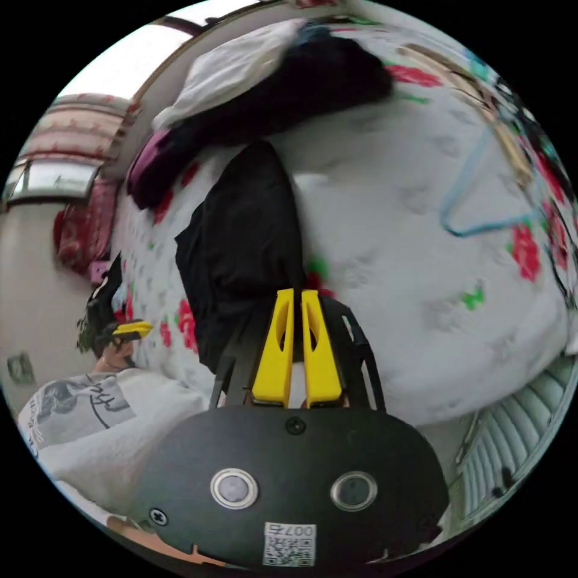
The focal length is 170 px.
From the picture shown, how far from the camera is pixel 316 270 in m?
0.251

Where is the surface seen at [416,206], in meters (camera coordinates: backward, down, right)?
(-0.178, -0.125, 0.182)

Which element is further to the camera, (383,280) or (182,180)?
(182,180)

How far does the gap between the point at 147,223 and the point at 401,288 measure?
38.56 inches

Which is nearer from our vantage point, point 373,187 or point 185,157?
point 373,187

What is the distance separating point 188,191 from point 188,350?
1.613 ft

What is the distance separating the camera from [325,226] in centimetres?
24.3

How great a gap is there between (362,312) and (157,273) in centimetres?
66.4

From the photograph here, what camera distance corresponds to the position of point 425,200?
170 millimetres

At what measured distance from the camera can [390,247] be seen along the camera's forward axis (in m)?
0.202

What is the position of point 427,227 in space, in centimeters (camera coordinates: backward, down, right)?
(-17.4, -9.3, 19.2)

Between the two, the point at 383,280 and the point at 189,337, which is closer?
the point at 383,280

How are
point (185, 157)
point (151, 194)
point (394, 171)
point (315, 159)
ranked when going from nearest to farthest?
point (394, 171) < point (315, 159) < point (185, 157) < point (151, 194)

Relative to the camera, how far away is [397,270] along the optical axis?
19.9 cm

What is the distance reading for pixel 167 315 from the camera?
48.6 cm

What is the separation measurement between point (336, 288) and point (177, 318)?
0.461 meters

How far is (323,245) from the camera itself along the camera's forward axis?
0.810 feet

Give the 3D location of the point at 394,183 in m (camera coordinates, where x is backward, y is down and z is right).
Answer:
(-0.189, -0.166, 0.159)

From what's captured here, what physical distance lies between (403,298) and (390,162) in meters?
0.213

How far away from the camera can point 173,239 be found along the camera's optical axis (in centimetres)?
46.1

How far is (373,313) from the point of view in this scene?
0.707ft

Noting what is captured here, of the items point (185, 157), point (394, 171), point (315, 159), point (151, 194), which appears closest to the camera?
point (394, 171)

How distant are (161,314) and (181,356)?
177 mm
